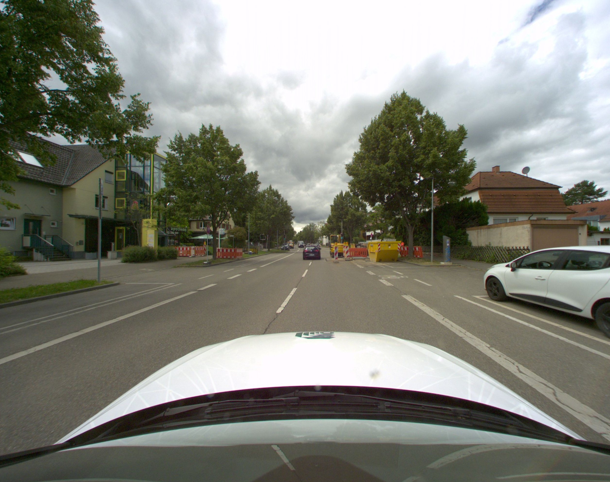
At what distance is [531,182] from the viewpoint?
80.3ft

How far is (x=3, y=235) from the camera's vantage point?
57.1 feet

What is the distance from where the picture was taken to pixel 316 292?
742cm

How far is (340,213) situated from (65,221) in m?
40.0

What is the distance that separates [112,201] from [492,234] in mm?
33585

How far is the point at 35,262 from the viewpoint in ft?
57.9

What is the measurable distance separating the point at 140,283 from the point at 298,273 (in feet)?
22.6

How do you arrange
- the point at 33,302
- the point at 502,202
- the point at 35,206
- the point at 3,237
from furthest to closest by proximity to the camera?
the point at 502,202 → the point at 35,206 → the point at 3,237 → the point at 33,302

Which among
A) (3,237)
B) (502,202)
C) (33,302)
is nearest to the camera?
(33,302)

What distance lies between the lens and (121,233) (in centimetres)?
2409

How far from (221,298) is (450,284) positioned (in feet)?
25.4

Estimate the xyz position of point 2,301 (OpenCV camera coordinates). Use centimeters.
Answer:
(-819, 163, 664)

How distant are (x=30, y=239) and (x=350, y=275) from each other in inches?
941

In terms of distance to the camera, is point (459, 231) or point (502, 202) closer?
point (459, 231)

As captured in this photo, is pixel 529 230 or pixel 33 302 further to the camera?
pixel 529 230

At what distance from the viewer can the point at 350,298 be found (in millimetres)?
6521

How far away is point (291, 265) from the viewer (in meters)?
17.3

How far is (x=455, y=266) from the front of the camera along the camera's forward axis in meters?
14.4

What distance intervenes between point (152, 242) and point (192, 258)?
4.76 m

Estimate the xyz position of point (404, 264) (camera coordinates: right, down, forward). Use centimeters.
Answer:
(690, 162, 1603)

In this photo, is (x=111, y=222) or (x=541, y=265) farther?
(x=111, y=222)

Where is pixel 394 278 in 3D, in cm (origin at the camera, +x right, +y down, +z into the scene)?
(384, 159, 1002)

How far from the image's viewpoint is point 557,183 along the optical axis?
23.6m
